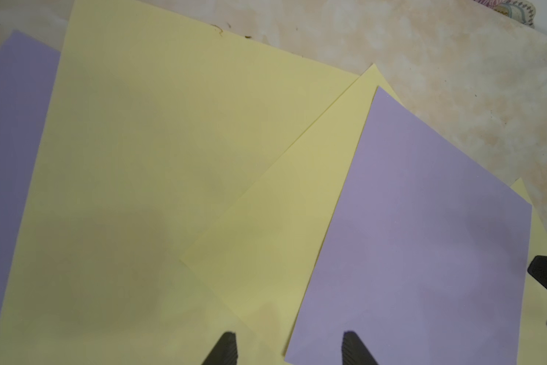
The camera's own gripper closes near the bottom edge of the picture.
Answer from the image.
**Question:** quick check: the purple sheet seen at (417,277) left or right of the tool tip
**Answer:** Right.

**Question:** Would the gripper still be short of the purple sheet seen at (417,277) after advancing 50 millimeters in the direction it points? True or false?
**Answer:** True.

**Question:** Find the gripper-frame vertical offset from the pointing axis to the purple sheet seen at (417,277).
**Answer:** 39 millimeters down.

